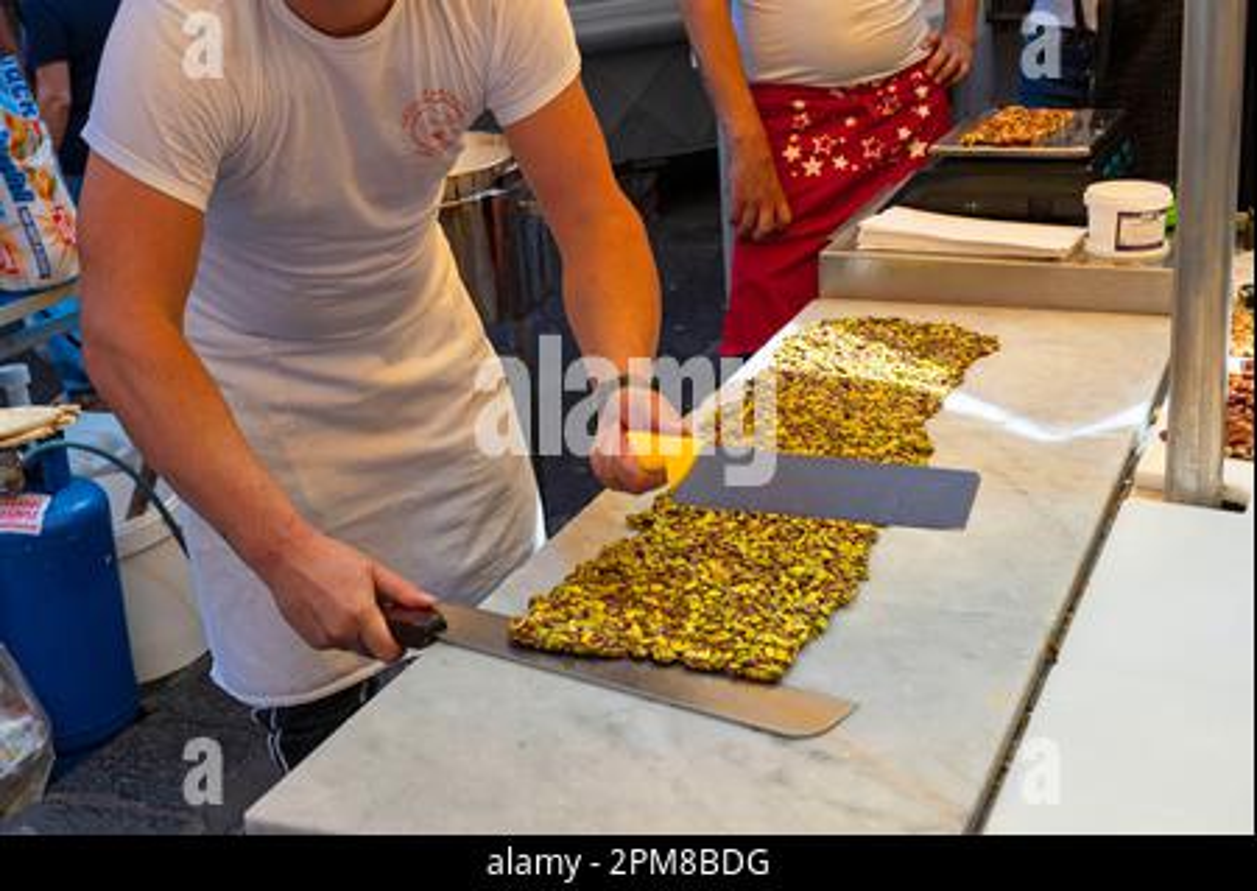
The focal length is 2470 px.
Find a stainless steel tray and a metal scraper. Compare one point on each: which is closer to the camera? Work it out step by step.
Stainless steel tray: at (1046, 149), depth: about 362.7 cm
Metal scraper: at (632, 677), depth: about 244.5 cm
Compare the depths: 244.5 < 362.7
Closer: metal scraper
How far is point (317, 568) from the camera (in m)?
2.543
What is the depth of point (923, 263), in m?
3.443
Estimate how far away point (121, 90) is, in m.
2.594
